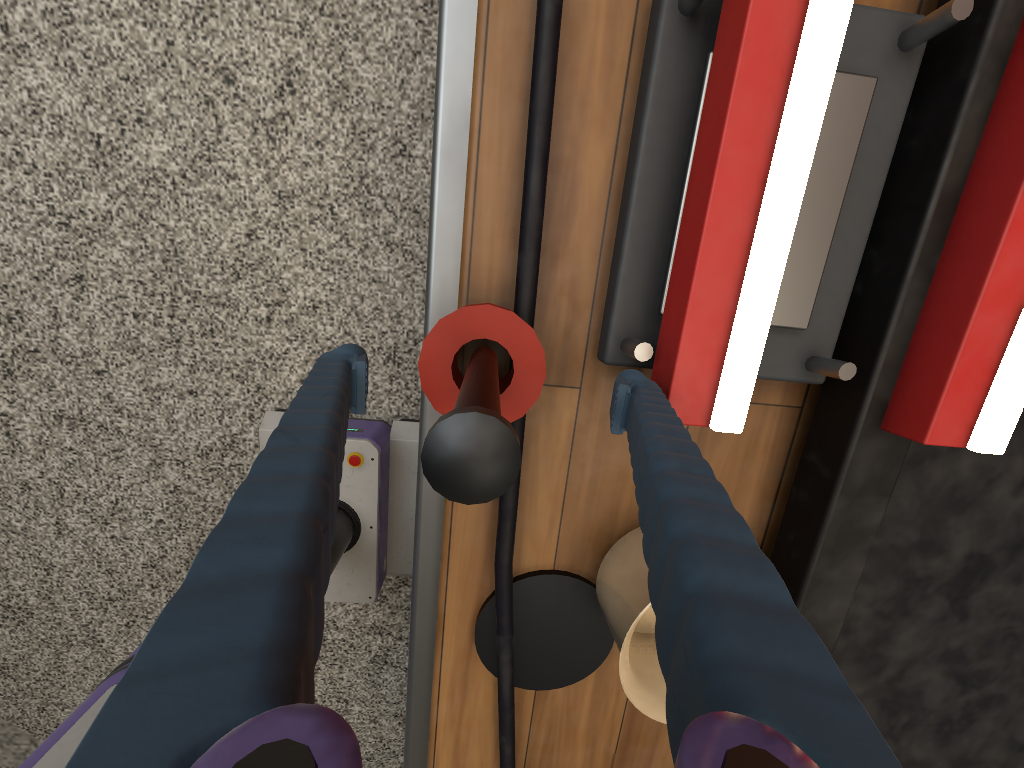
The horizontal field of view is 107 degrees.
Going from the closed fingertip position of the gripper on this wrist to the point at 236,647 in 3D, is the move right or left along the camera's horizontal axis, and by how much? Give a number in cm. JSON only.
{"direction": "left", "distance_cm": 2.5}

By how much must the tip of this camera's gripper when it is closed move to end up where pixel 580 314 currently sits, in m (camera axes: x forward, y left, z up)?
(0.062, -0.082, 0.068)

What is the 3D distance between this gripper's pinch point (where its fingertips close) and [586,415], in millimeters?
130

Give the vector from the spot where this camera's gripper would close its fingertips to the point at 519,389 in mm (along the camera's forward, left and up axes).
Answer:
(25, -22, -4)

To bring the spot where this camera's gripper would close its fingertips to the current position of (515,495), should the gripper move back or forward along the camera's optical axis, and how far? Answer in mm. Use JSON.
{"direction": "forward", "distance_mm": 79}

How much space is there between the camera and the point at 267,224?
114.7 cm

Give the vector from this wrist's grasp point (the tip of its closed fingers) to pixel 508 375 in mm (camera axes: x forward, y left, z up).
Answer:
(58, -12, 9)

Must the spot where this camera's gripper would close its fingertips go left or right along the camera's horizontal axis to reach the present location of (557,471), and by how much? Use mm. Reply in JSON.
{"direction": "right", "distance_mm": 64}

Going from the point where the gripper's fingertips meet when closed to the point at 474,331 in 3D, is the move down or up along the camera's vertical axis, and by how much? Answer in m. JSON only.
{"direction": "up", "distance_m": 0.045}

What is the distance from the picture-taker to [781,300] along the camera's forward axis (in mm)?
332

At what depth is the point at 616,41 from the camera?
1.024ft

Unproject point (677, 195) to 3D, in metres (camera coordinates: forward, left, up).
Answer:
(0.315, -0.139, 0.158)

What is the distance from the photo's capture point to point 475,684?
46.6cm

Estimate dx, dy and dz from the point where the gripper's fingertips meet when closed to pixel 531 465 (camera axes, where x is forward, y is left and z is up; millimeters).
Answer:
(97, -36, -85)

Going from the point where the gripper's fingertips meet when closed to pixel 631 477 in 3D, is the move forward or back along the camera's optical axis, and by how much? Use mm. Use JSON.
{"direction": "forward", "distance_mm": 106}

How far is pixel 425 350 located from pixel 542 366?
3.93 inches

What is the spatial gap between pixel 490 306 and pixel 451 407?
93 mm

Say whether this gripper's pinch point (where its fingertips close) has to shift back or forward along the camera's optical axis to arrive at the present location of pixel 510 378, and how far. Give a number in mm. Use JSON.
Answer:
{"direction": "forward", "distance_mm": 36}

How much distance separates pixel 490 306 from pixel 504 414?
94 mm

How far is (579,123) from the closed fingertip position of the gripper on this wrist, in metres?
0.24
